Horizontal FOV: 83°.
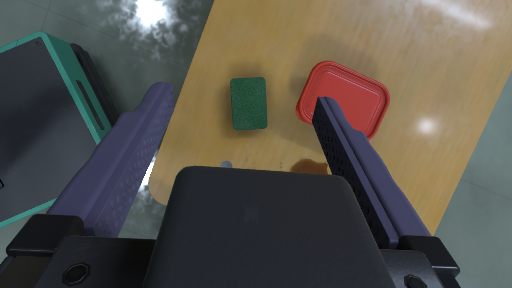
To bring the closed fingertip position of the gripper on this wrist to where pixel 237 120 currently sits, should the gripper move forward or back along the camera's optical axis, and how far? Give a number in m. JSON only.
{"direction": "forward", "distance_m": 0.364}

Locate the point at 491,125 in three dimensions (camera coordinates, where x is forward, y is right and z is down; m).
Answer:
(1.046, 0.853, -0.067)

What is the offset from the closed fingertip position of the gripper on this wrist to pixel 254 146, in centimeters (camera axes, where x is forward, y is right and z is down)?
(40.4, 0.3, 2.9)

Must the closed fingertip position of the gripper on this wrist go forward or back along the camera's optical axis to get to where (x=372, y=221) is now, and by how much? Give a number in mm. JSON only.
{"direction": "back", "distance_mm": 73}

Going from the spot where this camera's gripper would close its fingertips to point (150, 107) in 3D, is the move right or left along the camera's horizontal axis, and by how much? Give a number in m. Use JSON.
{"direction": "left", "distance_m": 0.042}

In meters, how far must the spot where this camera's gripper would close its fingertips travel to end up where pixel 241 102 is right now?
0.36

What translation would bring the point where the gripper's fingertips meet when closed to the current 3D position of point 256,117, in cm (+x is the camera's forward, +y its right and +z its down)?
(36.6, 0.7, -2.5)

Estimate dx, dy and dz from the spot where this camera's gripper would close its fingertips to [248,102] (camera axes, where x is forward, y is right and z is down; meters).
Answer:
(0.362, -0.008, -0.052)

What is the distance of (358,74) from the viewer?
1.678 feet

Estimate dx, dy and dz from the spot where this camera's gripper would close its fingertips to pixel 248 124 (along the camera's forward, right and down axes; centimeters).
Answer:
(36.6, -0.8, -1.2)

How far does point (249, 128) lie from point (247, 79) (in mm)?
89

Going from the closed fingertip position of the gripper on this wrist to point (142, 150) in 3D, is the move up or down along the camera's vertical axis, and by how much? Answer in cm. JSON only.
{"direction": "down", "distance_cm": 2.6}

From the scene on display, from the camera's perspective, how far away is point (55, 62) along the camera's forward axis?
69.9 cm

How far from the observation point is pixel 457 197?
1071 millimetres

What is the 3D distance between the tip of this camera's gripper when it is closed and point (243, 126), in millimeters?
367

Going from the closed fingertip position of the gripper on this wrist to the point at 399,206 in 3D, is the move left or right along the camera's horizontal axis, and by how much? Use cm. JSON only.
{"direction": "right", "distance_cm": 5.3}

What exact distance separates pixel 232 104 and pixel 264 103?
0.06 meters

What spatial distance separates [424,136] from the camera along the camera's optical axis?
59.2 cm

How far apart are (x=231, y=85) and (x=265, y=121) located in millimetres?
90

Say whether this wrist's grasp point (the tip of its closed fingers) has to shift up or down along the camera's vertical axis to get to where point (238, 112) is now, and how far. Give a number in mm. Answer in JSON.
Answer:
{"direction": "up", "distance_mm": 34}
